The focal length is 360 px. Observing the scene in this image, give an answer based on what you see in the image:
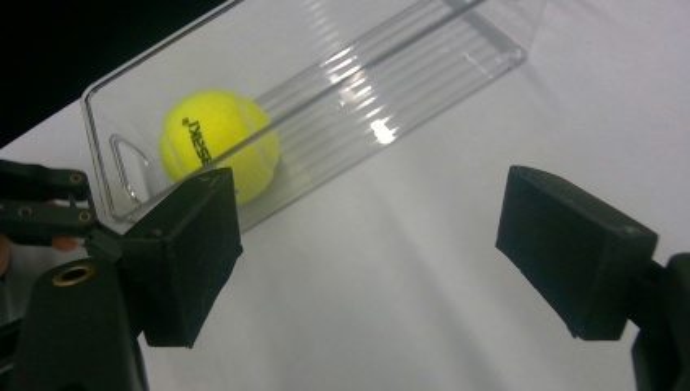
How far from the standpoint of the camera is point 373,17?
0.921ft

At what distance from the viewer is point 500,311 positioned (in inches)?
7.05

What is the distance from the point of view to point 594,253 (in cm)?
6.9

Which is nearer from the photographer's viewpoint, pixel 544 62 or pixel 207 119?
pixel 207 119

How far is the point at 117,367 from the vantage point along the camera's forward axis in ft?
0.16

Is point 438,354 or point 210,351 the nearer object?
point 438,354

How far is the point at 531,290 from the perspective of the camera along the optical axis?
0.18 m

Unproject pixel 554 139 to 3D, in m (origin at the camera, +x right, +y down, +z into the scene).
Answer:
(0.125, -0.033, 0.209)

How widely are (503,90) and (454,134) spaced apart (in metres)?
0.04

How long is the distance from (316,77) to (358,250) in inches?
5.44

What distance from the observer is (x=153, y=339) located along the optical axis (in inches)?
2.82

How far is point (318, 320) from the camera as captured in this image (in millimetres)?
198

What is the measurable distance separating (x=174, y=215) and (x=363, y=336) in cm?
14.3

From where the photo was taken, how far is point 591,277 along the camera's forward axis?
0.07 metres

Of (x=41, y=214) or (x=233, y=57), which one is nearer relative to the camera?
(x=41, y=214)

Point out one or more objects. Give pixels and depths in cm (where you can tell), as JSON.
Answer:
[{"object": "clear plastic bin", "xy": [456, 57]}, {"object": "yellow tennis ball", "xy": [220, 144], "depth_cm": 18.3}]

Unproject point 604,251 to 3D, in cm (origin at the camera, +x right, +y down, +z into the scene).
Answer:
(5.0, 1.1, 6.7)

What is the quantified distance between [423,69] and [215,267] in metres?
0.21
